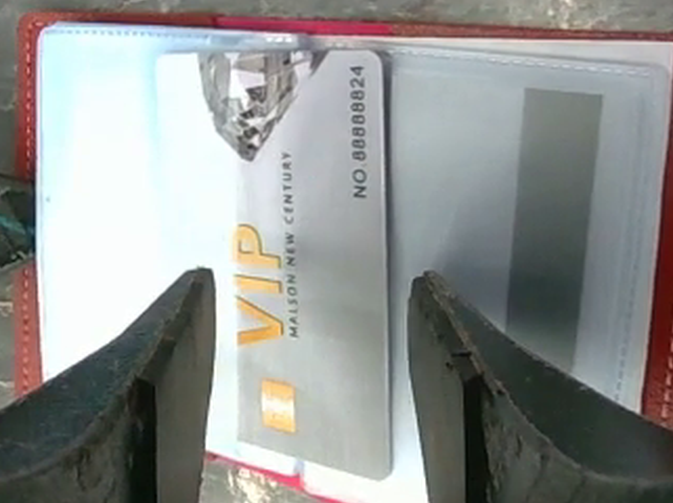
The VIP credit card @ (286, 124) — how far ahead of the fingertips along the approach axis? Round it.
0.03 m along the approach axis.
